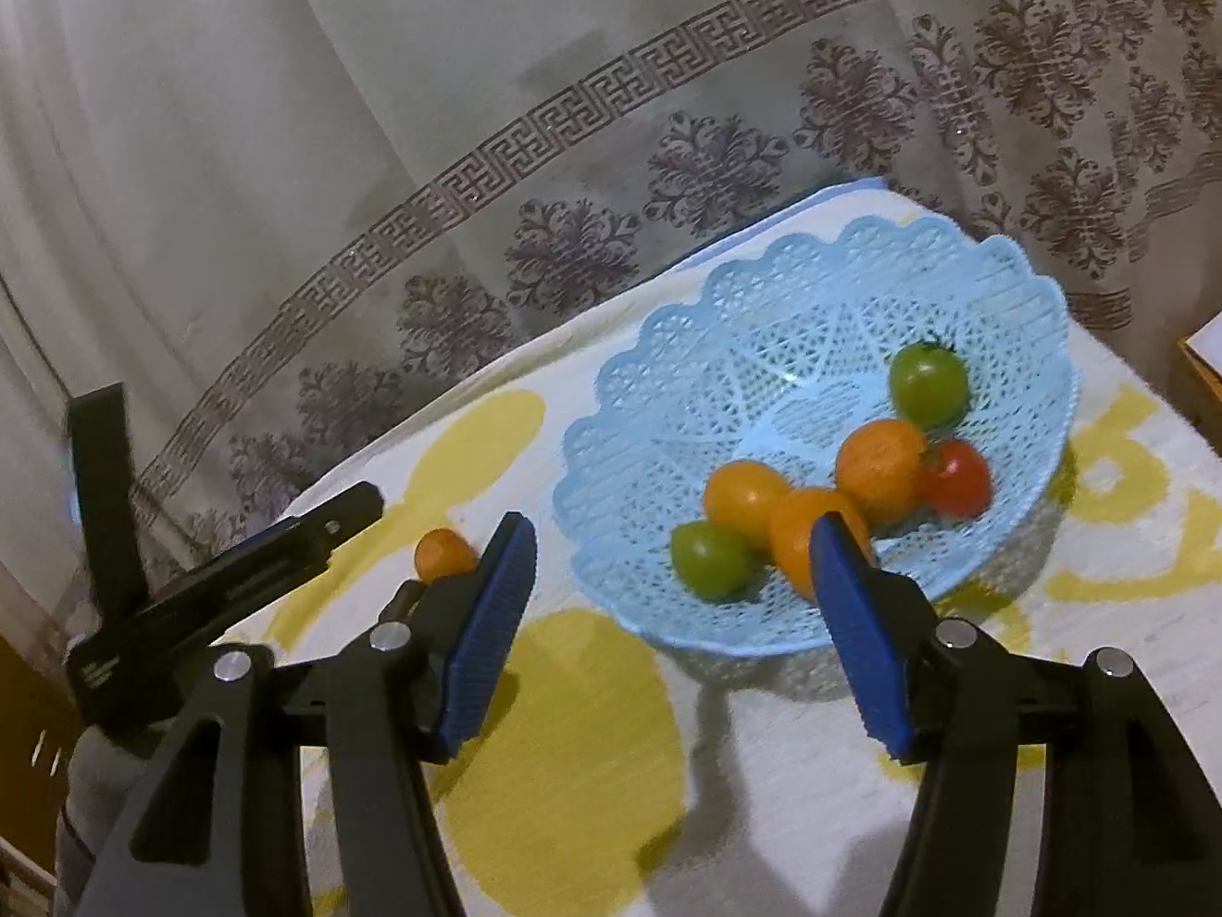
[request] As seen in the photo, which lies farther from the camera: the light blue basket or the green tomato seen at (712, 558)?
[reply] light blue basket
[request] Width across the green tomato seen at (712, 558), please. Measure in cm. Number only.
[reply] 3.2
